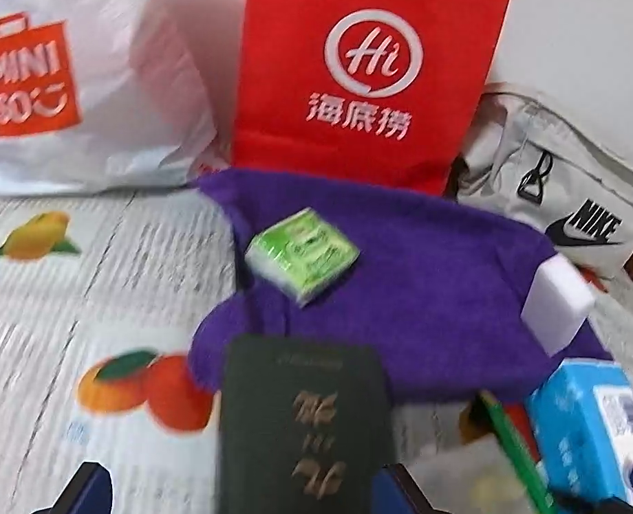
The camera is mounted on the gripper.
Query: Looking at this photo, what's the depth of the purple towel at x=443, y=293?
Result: about 35.7 cm
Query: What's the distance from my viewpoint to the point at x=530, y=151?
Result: about 42.9 cm
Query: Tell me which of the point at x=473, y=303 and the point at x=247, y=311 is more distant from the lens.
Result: the point at x=473, y=303
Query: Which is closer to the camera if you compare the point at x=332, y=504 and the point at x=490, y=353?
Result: the point at x=332, y=504
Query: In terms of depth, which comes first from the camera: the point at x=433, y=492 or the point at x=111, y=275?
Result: the point at x=433, y=492
